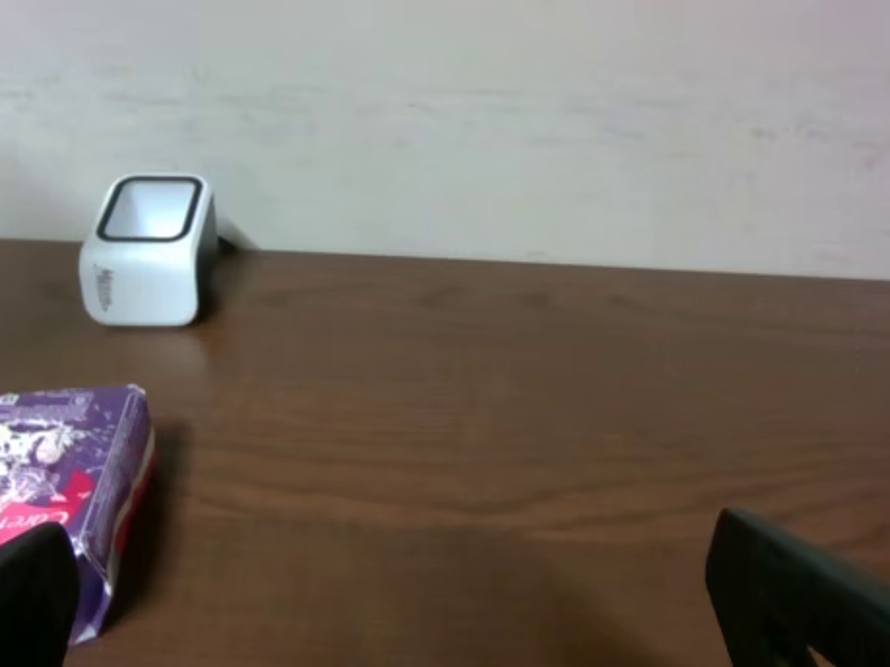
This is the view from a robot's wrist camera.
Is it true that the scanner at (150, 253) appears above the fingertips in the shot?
Yes.
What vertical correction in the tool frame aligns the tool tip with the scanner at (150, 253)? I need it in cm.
You'd move 5.8 centimetres down.
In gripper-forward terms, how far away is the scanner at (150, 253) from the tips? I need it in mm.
The scanner at (150, 253): 376 millimetres.
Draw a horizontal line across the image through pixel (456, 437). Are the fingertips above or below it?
In the image, the fingertips are below pixel (456, 437).
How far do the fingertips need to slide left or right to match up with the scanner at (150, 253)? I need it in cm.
From here, 17.2 centimetres to the left.
